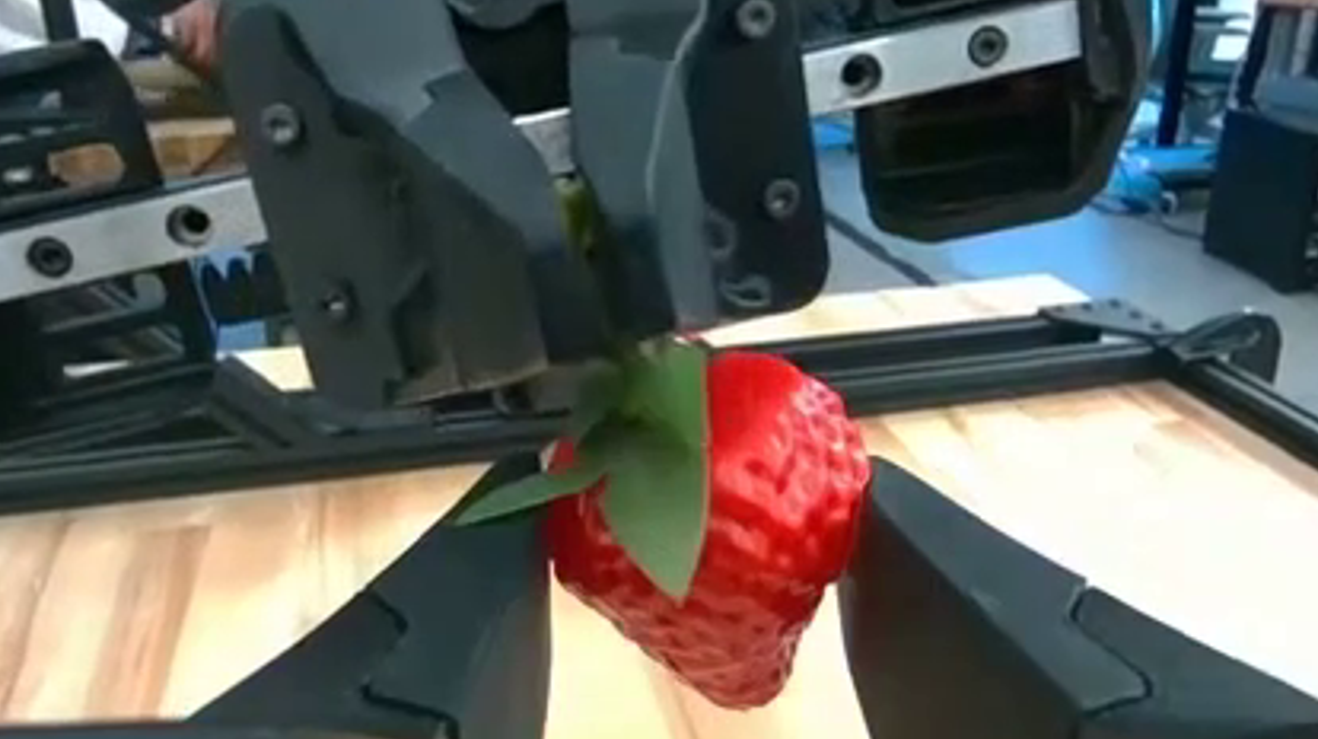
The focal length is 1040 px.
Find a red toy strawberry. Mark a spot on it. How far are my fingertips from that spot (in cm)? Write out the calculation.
Where the fingertips would meet: at (719, 496), depth ~ 10.9 cm
Red toy strawberry: at (698, 488), depth ~ 8.4 cm
Forward = object depth - fingertip depth = 8.4 - 10.9 = -2.5 cm
Right of the fingertips ~ -0.4 cm
Down from the fingertips ~ -0.5 cm
Distance = sqrt(forward**2 + right**2 + down**2) = sqrt((-2.5)**2 + (-0.4)**2 + (-0.5)**2) = 2.6 cm
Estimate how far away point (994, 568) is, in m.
0.079
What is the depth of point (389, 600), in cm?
7.2
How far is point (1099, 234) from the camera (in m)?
3.673
